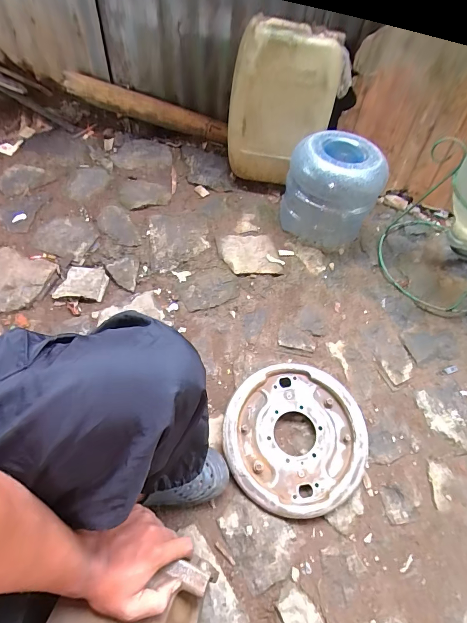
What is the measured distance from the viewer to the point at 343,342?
33.71 inches

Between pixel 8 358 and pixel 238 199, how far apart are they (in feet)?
2.933

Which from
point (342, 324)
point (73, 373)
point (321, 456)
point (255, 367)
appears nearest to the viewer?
point (73, 373)

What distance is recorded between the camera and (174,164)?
1.080 m

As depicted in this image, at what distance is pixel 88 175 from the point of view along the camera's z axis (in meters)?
1.008

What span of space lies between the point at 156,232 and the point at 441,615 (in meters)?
1.032

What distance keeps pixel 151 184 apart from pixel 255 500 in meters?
0.901

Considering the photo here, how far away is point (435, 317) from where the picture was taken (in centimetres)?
90.4

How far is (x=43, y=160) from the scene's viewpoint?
1005 millimetres

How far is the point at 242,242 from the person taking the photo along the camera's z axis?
976 millimetres

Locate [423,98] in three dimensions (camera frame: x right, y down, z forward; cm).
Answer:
(54.6, -61.3, 95.1)

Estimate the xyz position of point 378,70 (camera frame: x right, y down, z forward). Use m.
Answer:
(0.406, -0.676, 0.931)

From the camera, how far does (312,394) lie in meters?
0.742

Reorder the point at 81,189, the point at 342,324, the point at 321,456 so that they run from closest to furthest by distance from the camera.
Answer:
1. the point at 321,456
2. the point at 342,324
3. the point at 81,189

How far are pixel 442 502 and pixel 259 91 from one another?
1068 millimetres

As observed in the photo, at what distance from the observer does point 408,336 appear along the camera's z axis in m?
0.870

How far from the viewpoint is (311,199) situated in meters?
0.907

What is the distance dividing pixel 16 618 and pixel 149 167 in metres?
1.079

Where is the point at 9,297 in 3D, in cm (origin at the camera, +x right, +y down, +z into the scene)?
(-54.4, -3.4, 80.4)

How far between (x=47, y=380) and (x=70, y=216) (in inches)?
31.43

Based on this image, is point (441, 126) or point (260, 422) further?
point (441, 126)

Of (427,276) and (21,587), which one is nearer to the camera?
(21,587)

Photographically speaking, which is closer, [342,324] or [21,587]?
[21,587]
